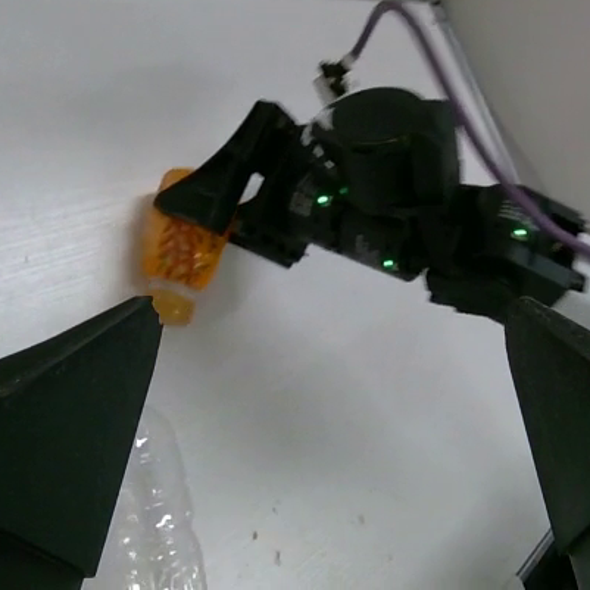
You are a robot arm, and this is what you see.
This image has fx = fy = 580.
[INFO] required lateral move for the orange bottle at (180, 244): left
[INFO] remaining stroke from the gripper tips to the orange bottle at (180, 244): 18.9 cm
